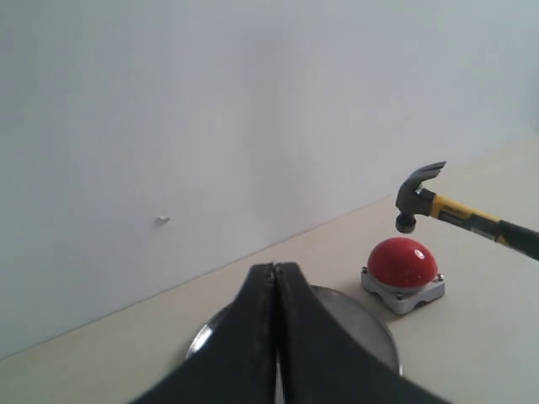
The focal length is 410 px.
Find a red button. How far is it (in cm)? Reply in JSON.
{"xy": [403, 262], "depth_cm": 54.6}
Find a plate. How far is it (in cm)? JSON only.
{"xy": [370, 332], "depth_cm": 52.0}
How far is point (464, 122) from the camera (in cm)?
84.9
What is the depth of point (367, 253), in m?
0.677
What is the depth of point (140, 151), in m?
0.577
